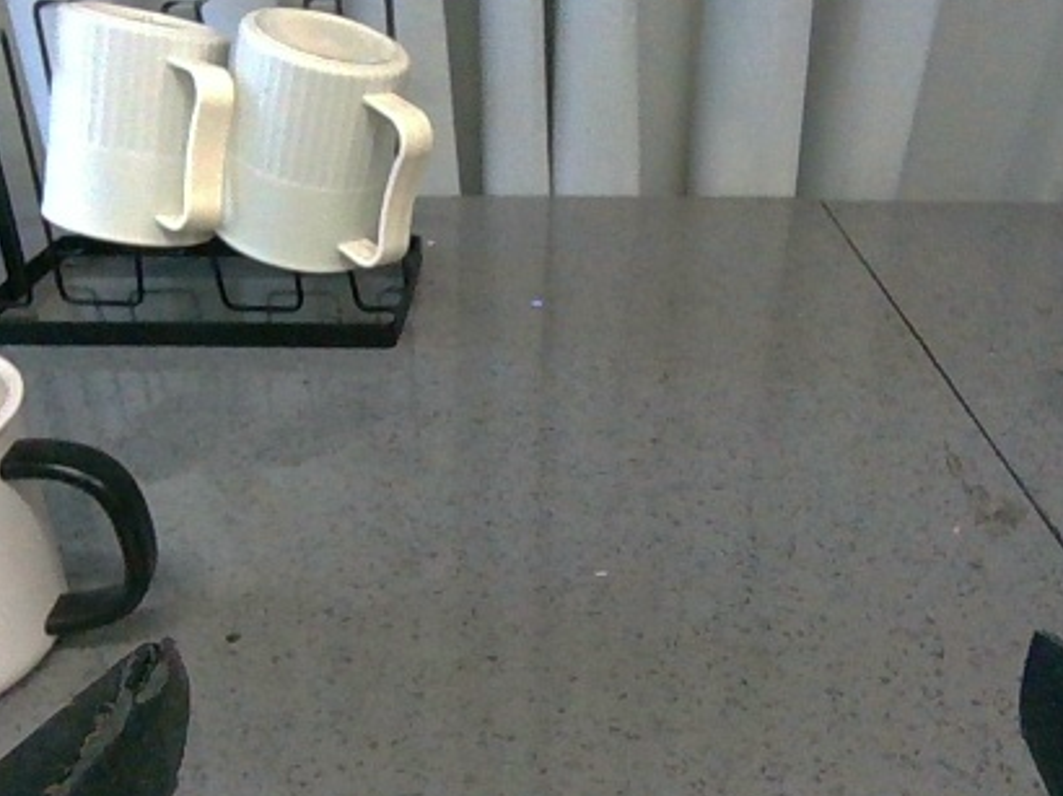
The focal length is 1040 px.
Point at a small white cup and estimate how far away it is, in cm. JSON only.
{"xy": [143, 92], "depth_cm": 41.9}
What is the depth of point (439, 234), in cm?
63.5
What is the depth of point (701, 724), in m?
0.291
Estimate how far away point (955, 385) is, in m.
0.465
